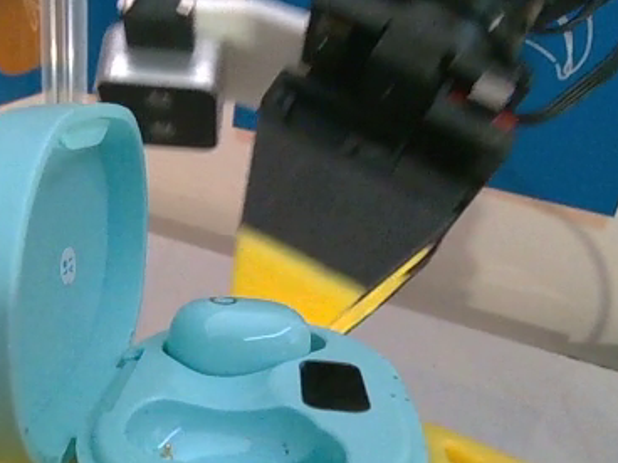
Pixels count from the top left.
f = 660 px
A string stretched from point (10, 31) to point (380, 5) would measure 0.682 m.
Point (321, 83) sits 0.192 m from the camera.
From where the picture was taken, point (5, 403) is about 0.057 m away.
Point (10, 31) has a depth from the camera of 0.728 m.
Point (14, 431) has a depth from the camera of 0.059 m.
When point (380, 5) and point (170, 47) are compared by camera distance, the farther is point (170, 47).
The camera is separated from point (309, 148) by 0.177 m.
